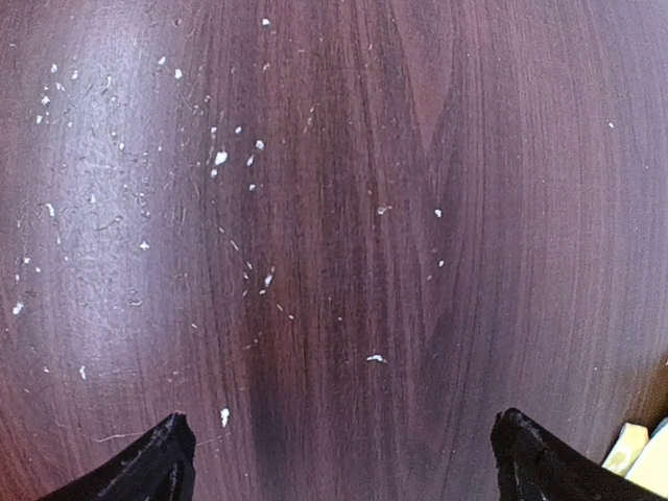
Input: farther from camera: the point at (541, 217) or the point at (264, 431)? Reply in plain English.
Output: Comparing how far the point at (541, 217) and the point at (264, 431) are from the camera, the farther is the point at (541, 217).
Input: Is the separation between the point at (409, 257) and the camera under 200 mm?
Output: yep
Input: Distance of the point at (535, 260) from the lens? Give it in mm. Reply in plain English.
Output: The distance between the lens and the point at (535, 260) is 160 mm.
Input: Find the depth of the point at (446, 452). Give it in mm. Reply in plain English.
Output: The photo places the point at (446, 452) at a depth of 157 mm.
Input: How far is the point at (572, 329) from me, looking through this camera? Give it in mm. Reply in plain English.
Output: The depth of the point at (572, 329) is 171 mm.
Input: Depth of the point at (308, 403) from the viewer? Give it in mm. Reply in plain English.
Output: From the viewpoint of this photo, the point at (308, 403) is 139 mm away.
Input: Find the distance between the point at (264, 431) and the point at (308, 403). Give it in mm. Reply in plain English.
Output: A string stretched from the point at (264, 431) to the point at (308, 403) would measure 23 mm.
